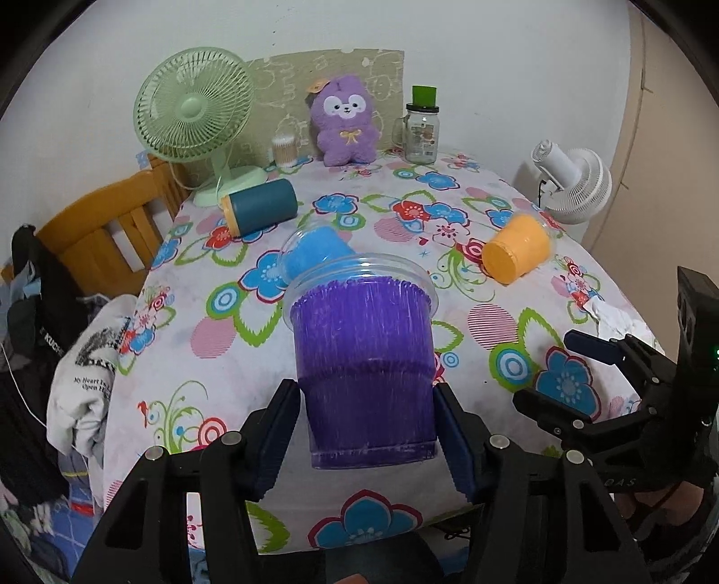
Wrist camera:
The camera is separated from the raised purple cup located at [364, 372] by 96 millimetres.
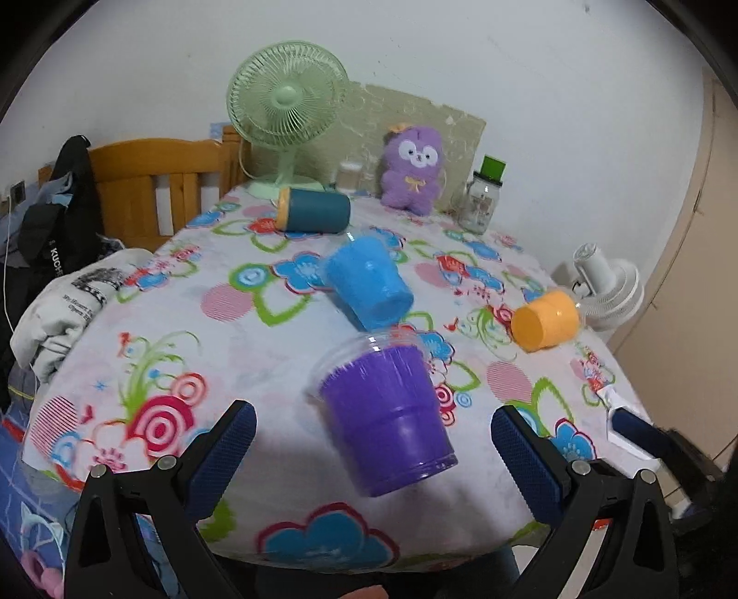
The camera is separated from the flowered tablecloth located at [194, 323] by 222 millimetres.
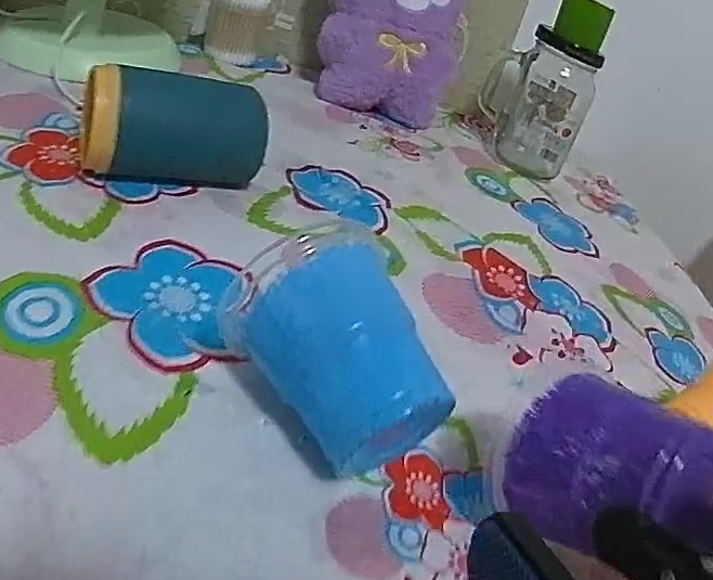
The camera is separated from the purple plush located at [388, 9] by 572 millimetres.
